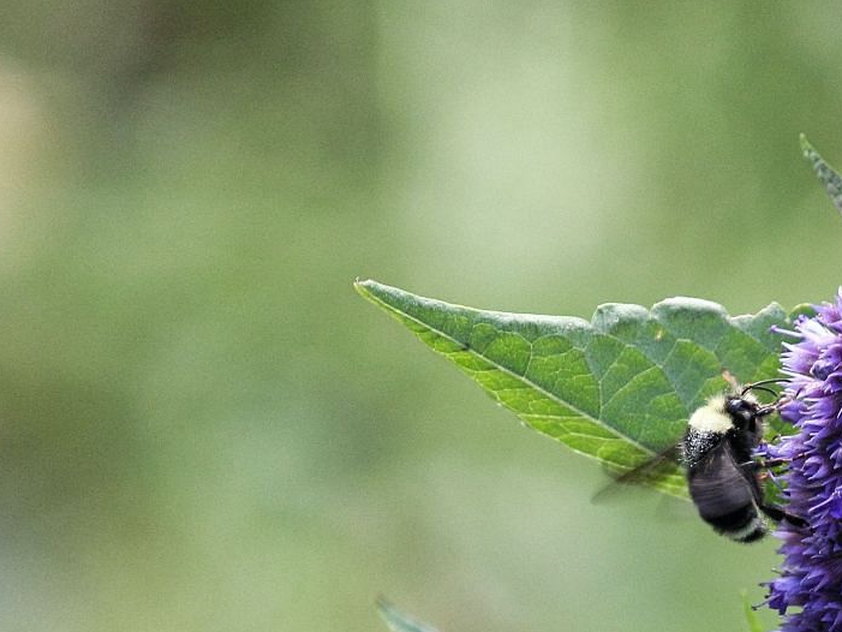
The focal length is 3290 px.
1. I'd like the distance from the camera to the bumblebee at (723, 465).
Close to 0.345 m.
